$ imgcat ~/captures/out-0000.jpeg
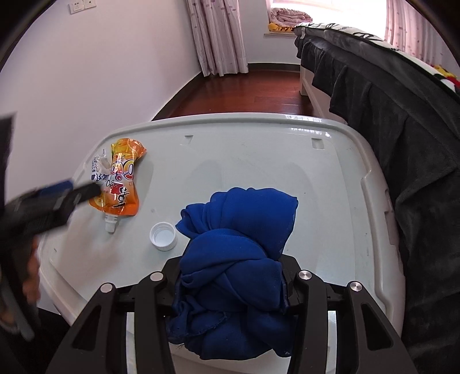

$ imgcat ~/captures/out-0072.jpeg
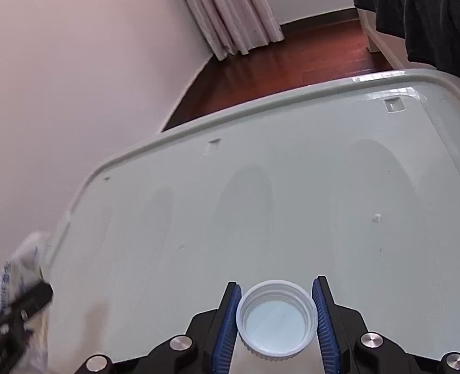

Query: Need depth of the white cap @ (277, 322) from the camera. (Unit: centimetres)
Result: 9.6 centimeters
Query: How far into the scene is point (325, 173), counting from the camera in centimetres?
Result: 24.8 centimeters
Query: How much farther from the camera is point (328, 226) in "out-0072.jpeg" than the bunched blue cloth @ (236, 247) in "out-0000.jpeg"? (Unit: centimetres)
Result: 12.8 centimeters
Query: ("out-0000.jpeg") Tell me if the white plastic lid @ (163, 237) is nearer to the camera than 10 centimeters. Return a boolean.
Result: false
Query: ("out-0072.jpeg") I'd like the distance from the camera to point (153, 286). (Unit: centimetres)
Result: 25.3 centimeters
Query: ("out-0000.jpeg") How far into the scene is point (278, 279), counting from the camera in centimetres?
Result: 7.2 centimeters
